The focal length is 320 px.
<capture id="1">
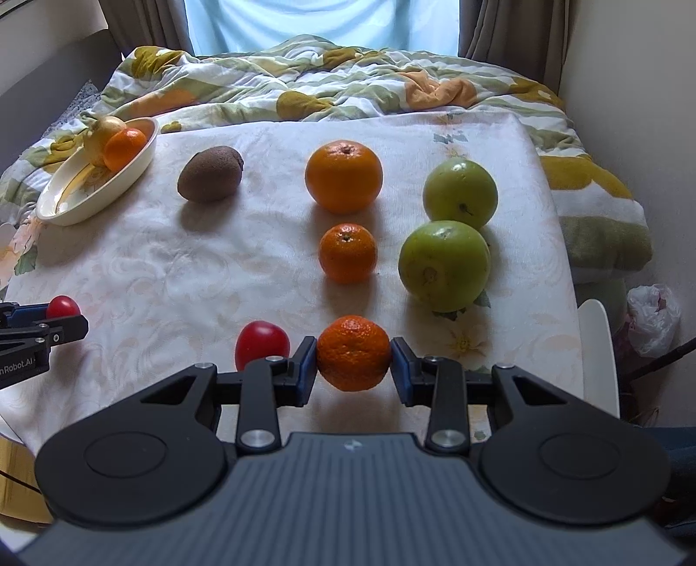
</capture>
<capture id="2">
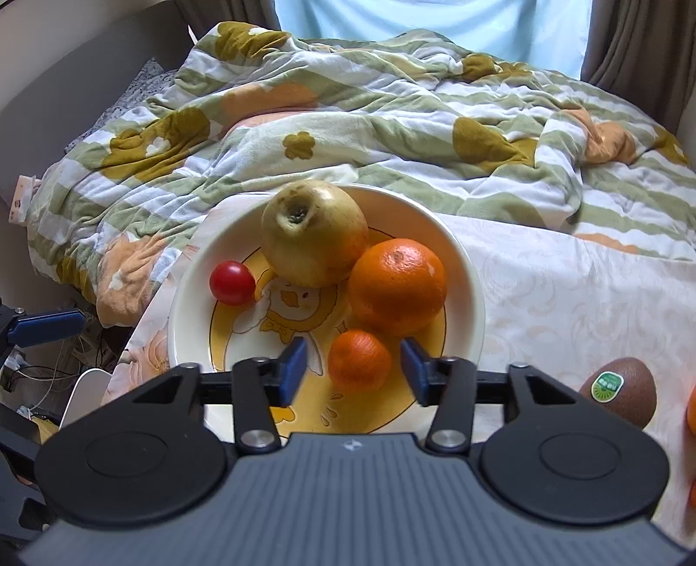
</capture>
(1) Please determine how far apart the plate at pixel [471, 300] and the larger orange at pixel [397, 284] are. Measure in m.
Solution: Approximately 0.045 m
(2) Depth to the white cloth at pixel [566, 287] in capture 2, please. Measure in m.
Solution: Approximately 0.201 m
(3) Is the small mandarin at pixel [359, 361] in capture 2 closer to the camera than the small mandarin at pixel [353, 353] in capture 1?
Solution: No
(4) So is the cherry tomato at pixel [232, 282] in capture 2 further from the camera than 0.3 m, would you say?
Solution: No
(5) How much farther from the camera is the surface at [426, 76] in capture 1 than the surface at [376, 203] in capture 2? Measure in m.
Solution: 0.531 m
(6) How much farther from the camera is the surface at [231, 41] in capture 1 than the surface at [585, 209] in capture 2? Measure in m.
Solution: 0.779 m
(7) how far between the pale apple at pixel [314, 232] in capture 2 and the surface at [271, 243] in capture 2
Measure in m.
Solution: Approximately 0.030 m
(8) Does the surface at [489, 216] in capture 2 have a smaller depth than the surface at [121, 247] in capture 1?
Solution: No
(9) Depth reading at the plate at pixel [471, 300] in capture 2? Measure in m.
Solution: Approximately 0.175 m
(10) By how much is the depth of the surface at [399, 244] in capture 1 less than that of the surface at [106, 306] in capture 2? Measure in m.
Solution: 0.280 m
